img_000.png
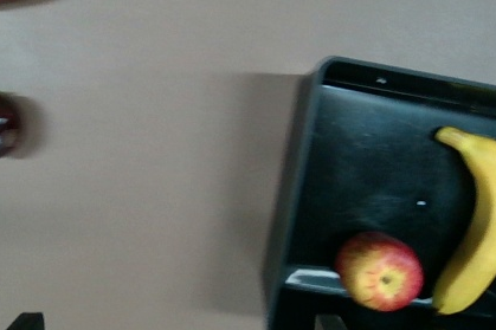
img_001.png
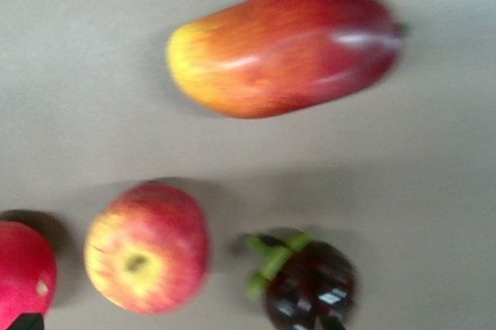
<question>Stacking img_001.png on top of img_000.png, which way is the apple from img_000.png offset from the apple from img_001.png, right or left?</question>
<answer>Right</answer>
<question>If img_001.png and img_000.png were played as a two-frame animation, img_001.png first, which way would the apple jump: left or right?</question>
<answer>Right</answer>
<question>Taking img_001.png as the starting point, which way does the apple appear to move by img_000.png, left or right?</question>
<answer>Right</answer>
